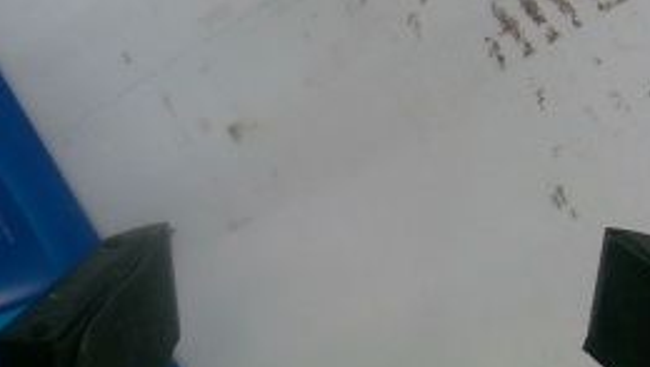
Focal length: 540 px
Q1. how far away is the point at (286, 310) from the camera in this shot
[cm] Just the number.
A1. 24.8

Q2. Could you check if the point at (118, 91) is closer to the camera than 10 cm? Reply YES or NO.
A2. NO

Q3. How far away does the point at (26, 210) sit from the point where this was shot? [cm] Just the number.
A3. 21.0

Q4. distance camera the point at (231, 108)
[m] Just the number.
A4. 0.242

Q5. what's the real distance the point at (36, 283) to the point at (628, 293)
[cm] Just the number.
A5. 18.8

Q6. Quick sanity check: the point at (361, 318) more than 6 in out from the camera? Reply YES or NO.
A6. YES

